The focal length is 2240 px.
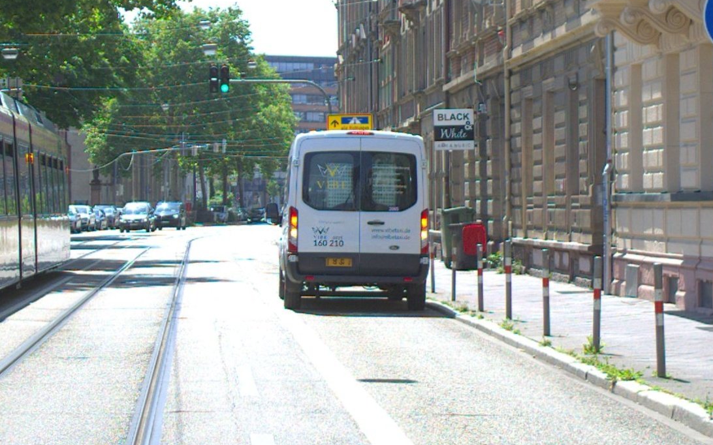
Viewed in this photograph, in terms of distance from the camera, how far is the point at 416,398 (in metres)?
17.4

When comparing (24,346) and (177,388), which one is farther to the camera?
(24,346)

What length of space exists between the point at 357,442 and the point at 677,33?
17337mm

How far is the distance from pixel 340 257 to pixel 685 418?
48.6ft

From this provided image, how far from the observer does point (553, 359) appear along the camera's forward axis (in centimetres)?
2246

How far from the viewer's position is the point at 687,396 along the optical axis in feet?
56.2

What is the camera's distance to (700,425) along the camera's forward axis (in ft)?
51.9

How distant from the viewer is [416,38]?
69834mm

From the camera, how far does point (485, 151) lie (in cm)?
5521

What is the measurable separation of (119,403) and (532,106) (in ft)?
94.3

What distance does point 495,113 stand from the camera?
5048 centimetres

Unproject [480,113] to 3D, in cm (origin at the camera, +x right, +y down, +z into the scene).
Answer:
(279, -244, 5031)

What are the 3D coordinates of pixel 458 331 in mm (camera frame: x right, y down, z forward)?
(1224, 1292, 26838)

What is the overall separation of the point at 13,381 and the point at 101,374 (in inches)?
34.5

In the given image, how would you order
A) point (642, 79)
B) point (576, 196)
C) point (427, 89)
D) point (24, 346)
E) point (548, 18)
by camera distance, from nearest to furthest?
1. point (24, 346)
2. point (642, 79)
3. point (576, 196)
4. point (548, 18)
5. point (427, 89)

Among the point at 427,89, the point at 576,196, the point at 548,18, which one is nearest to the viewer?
the point at 576,196

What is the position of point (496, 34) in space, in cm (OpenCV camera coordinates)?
(312, -417, 5016)

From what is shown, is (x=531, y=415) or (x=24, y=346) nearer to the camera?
(x=531, y=415)

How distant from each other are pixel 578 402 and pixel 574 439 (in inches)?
106

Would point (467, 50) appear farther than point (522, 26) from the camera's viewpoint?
Yes

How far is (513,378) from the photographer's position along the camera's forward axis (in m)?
19.7

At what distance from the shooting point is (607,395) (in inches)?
717

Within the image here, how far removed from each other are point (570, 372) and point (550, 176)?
23114mm
